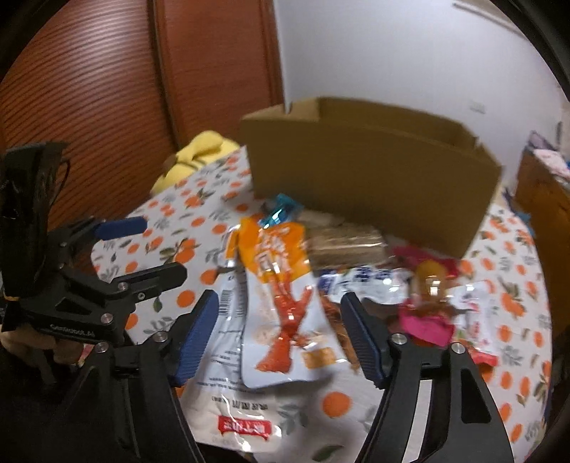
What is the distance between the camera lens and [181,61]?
610 millimetres

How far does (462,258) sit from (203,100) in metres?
1.019

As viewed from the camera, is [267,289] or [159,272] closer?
[159,272]

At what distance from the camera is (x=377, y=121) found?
1.145 ft

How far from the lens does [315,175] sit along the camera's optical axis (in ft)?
0.800

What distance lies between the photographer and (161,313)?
18.7 cm

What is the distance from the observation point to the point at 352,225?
23.7cm

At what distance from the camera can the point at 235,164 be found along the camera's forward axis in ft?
1.465

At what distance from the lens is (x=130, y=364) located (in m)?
0.057

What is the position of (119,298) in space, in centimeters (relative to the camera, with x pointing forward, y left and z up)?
(9.8, 9.2, -3.6)

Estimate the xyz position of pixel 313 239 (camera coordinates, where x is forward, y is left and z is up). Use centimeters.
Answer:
(21.3, -3.3, -0.3)

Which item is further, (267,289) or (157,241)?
(157,241)

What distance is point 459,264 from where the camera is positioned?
18.9 cm

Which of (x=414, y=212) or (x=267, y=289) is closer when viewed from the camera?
(x=267, y=289)

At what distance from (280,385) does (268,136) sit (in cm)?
25.4

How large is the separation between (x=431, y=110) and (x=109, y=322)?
2.213 meters

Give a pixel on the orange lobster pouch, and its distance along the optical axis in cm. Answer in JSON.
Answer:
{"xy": [282, 295], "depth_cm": 16.5}

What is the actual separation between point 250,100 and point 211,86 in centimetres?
28.2
